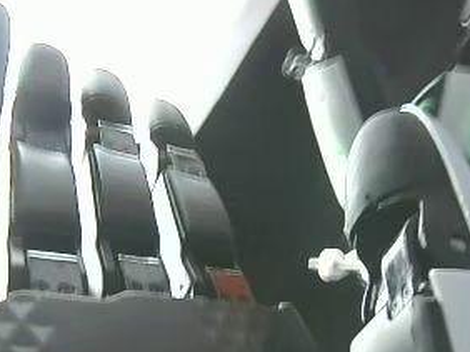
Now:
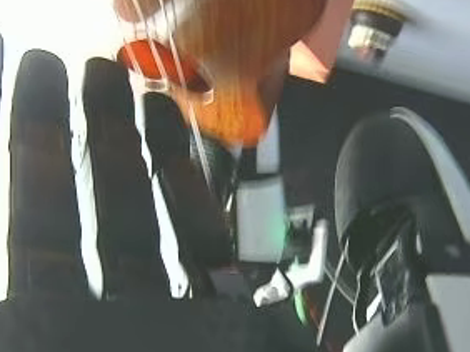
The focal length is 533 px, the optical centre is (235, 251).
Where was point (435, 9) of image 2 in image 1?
out of view
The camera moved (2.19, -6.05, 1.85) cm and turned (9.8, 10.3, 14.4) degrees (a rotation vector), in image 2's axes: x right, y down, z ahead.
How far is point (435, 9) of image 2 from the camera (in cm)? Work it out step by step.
Same point in image 1: out of view, so can't triangulate
Estimated depth ≈ 44.1 cm
